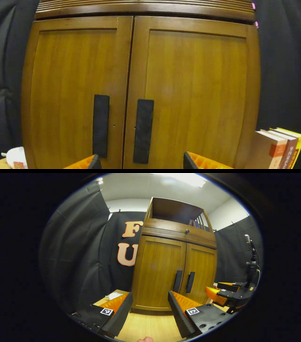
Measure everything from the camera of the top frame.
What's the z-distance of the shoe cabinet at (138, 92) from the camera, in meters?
0.343 m
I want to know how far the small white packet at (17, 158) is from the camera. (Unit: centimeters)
43.5 cm
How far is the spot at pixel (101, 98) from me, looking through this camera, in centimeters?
34.0 cm
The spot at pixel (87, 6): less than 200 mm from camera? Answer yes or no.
no
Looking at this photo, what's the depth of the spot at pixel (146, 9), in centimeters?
34.1 cm
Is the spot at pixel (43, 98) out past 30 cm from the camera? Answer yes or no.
yes
